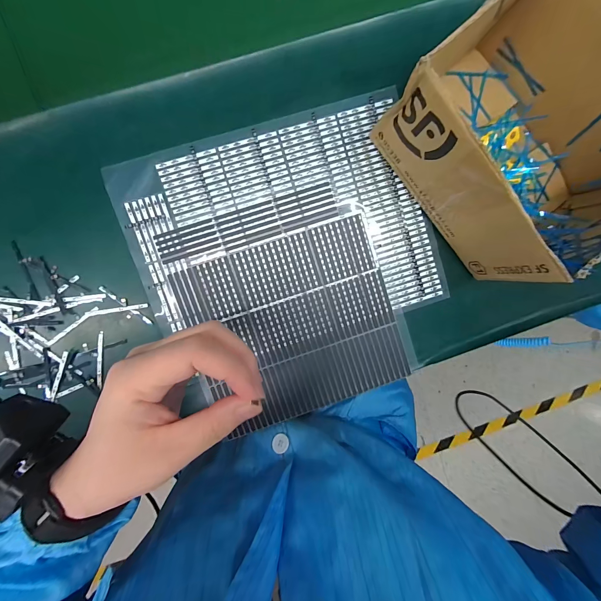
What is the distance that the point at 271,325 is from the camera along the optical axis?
0.961 ft

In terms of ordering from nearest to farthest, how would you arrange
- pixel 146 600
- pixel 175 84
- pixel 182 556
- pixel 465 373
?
pixel 146 600, pixel 182 556, pixel 175 84, pixel 465 373

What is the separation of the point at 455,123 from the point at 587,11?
14.8cm

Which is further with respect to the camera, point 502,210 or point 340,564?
point 502,210

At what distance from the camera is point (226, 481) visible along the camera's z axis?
11.01 inches

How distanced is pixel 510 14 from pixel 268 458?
48.4 cm

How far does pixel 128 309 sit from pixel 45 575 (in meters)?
0.20

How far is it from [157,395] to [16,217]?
0.913 ft

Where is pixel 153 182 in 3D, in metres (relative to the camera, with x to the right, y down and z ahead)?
(-0.144, -0.115, 0.273)

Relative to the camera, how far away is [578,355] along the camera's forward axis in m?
1.10

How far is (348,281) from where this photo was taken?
0.30 m

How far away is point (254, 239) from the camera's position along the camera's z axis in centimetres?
28.5

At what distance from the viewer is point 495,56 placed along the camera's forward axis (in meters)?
0.28

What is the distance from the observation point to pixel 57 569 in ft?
0.59

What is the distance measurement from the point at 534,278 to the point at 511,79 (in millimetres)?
207

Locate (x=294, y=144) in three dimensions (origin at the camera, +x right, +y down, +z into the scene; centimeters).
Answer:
(-0.6, -15.7, 28.2)

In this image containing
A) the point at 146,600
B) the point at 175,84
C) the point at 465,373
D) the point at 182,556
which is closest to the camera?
the point at 146,600

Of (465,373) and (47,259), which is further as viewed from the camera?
(465,373)

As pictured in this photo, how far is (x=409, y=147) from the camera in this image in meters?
0.25

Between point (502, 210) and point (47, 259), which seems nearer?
point (502, 210)

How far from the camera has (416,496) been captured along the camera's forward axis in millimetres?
242

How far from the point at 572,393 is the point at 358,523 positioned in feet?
4.67

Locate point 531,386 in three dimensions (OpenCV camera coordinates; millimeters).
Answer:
(946, 353, 1138)
